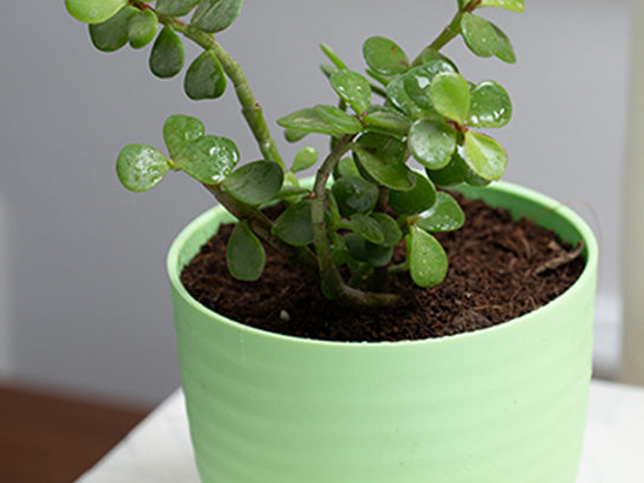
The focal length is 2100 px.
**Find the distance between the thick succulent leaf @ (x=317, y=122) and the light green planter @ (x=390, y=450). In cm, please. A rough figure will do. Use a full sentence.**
Measured in 3D, the distance from the thick succulent leaf @ (x=317, y=122) to the light green planter @ (x=390, y=450) is 9 centimetres.

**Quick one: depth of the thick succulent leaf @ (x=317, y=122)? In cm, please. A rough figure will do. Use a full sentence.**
Seen from the camera, the thick succulent leaf @ (x=317, y=122) lies at a depth of 53 centimetres.

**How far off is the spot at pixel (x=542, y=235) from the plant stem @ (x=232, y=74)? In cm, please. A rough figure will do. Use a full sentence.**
The distance separating the plant stem @ (x=232, y=74) and the spot at pixel (x=542, y=235) is roughly 11 centimetres.

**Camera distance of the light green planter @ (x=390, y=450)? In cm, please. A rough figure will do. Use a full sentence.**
In this image, the depth of the light green planter @ (x=390, y=450) is roughly 54 centimetres.

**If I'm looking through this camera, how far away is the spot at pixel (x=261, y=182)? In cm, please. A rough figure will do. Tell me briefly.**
The spot at pixel (x=261, y=182) sits 53 centimetres from the camera.

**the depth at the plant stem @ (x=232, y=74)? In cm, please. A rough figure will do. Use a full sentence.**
In camera coordinates, the plant stem @ (x=232, y=74) has a depth of 54 centimetres.

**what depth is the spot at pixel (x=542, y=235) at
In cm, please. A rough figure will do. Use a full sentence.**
Measured from the camera, the spot at pixel (x=542, y=235) is 61 centimetres away.

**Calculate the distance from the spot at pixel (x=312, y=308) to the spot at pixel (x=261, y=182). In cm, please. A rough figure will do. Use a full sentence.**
A string stretched from the spot at pixel (x=312, y=308) to the spot at pixel (x=261, y=182) would measure 5 centimetres.

